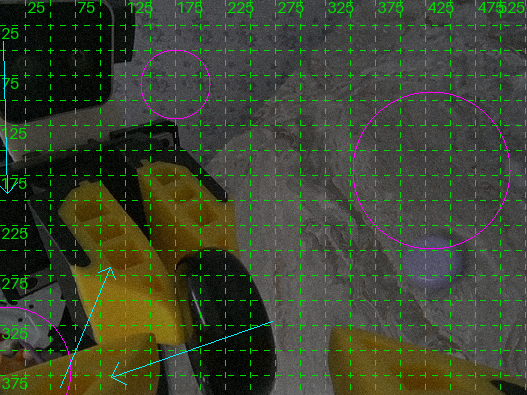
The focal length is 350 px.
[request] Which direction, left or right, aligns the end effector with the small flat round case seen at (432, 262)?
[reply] right
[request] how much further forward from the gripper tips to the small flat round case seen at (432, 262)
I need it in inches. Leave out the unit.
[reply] 7.4
